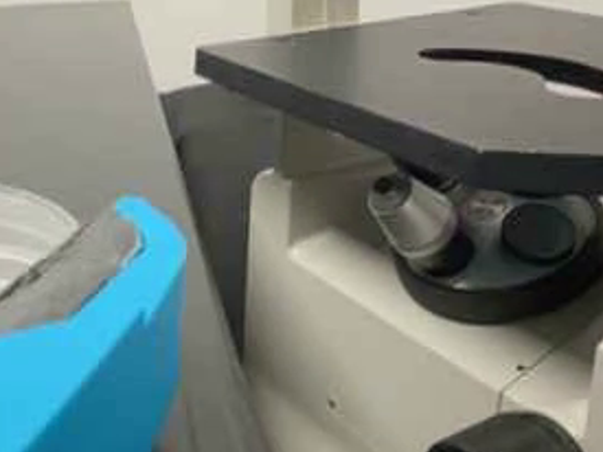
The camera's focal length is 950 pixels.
Operator: From the camera, how far is the surface at 452,343? Report lengths in meters. Number only.
Robot: 0.348
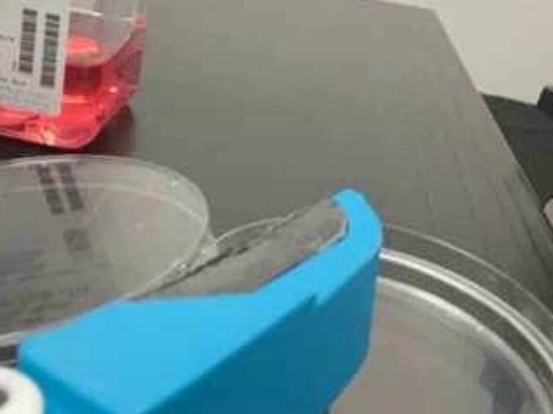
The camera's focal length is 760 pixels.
Operator: From the camera, how far is the surface at 149,149? Report lengths in meters. Number only.
Robot: 0.286
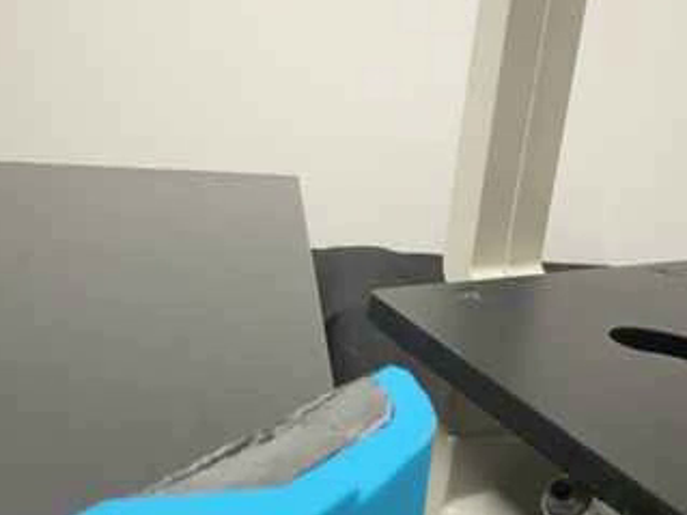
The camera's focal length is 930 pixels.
Operator: From the camera, how far is the surface at 285,248? Report lengths in meters. Number only.
Robot: 0.489
